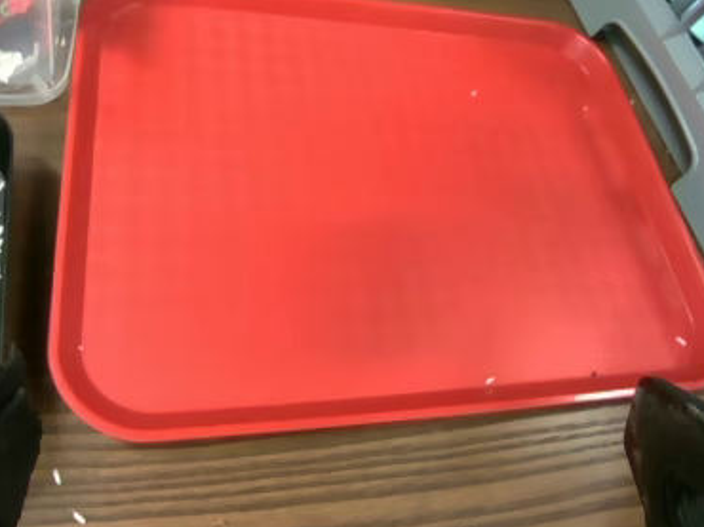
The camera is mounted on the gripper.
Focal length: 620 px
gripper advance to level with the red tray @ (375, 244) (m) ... 0.250
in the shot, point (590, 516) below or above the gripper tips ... below
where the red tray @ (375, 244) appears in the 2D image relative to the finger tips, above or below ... above
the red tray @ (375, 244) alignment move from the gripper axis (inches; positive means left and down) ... (-1.0, 4.8)
